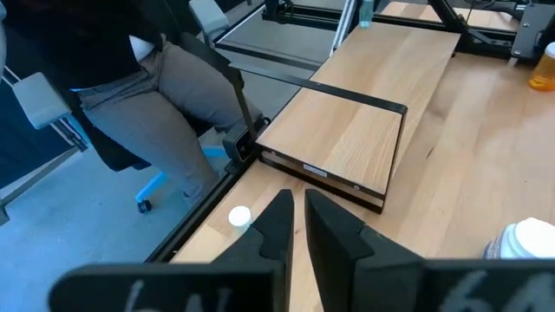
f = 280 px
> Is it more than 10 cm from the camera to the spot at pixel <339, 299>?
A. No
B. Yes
A
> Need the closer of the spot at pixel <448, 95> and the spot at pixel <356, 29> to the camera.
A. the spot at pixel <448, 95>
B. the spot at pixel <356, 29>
A
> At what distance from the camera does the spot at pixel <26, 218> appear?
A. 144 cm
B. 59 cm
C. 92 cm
A
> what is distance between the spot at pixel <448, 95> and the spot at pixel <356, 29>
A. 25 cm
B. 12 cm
A
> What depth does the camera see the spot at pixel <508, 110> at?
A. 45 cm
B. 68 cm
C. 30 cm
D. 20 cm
A
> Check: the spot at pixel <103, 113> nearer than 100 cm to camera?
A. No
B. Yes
B
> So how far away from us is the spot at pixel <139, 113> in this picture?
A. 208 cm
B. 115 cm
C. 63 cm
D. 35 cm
C
